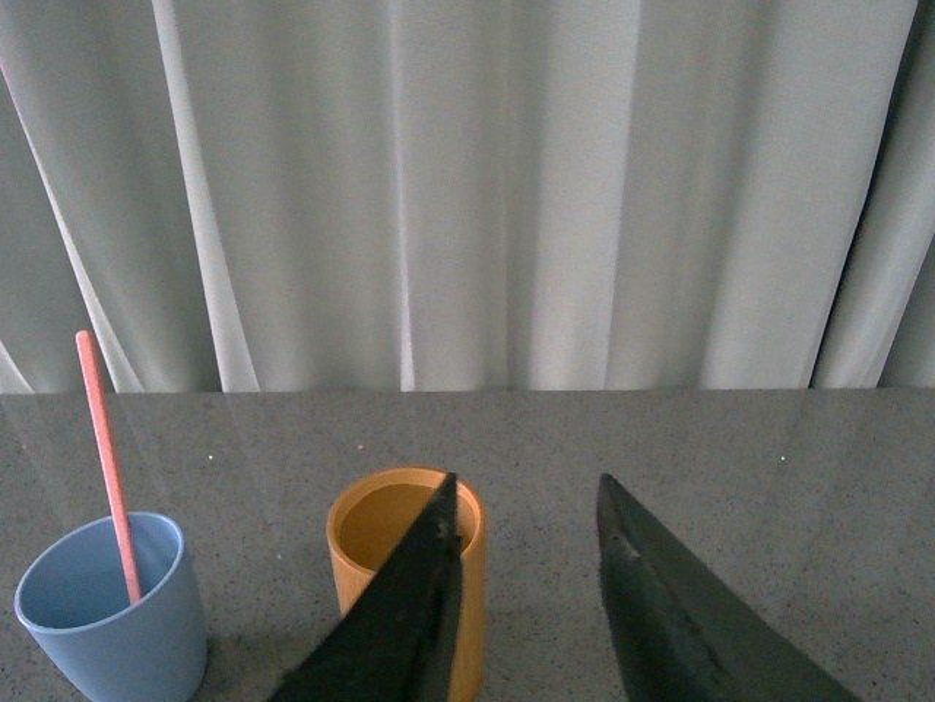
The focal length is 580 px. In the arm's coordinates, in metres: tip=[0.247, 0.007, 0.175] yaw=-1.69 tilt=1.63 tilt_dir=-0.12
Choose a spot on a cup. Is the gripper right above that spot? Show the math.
Cup: pixel (121, 651)
Going straight down, the gripper lands: below the image
Offset right in the image ~ -0.186 m
Offset up in the image ~ 0.110 m
Image right, in the arm's axes = (cos(yaw), sin(yaw)) = (cos(-1.69), sin(-1.69)) = (-0.119, -0.993)
Image up, in the arm's axes = (-sin(yaw), cos(yaw)) = (0.993, -0.119)
Move = offset right * image right + offset up * image up = -0.186 * (-0.119, -0.993) + 0.110 * (0.993, -0.119) = (0.131, 0.172) m
New position = tip + move = (0.247, 0.007) + (0.131, 0.172) = (0.378, 0.179) m
Distance to move = sqrt(0.131**2 + 0.172**2) = 0.216 m
Lined up (within 0.02 m)? 0.216 >= 0.02, so no
